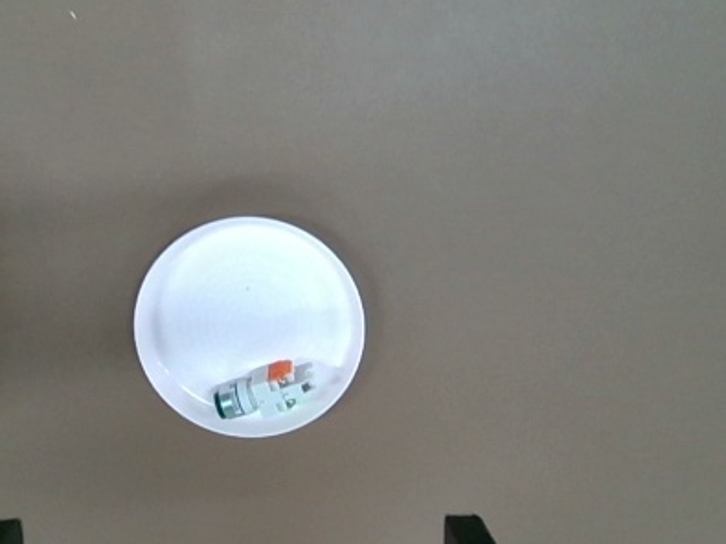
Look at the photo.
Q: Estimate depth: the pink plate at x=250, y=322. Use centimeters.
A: ~57.2 cm
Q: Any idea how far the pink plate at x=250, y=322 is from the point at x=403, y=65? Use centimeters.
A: ~23.3 cm
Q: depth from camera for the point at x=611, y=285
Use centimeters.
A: ~59.5 cm
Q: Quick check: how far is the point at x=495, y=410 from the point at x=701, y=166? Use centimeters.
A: ~25.1 cm
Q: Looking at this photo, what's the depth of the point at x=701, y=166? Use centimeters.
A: ~57.8 cm
